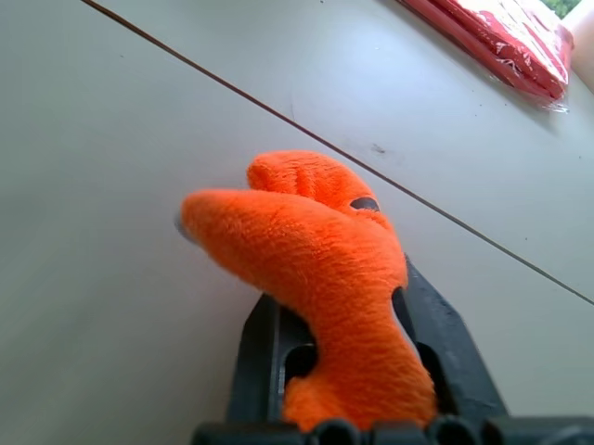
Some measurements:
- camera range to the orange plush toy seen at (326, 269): 0.062 meters.
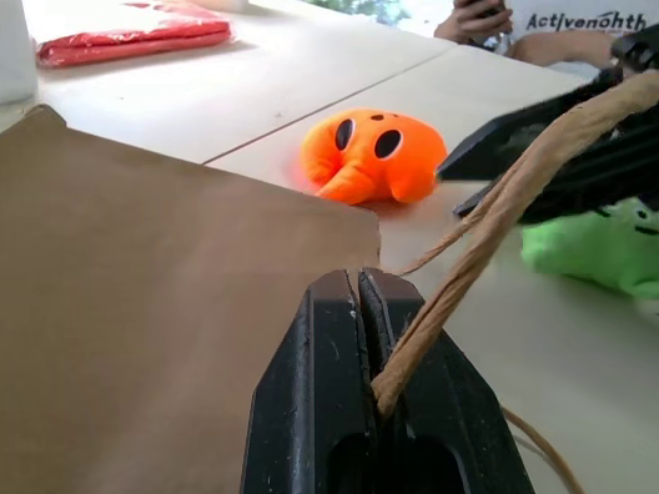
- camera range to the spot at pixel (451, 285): 0.064 meters.
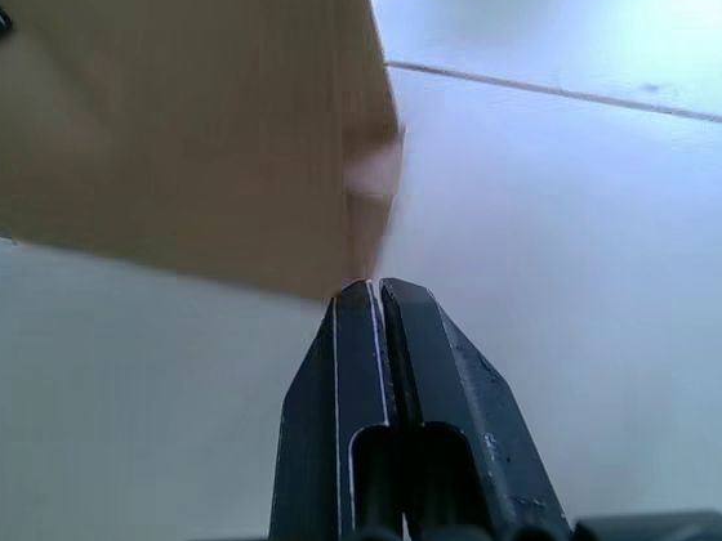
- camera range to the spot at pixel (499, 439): 0.062 meters.
